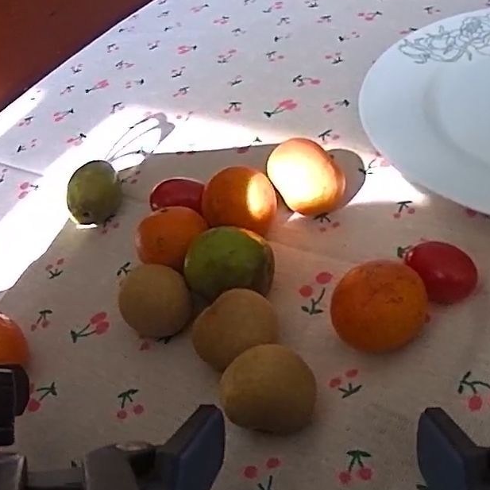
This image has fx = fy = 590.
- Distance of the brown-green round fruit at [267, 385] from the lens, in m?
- It's about 0.173 meters away.
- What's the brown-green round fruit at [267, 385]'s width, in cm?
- Probably around 2.9 centimeters.
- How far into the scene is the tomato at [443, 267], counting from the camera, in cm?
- Around 19.8 centimeters.
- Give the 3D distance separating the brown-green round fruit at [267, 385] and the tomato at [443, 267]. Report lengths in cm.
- My estimate is 7.2 centimeters.
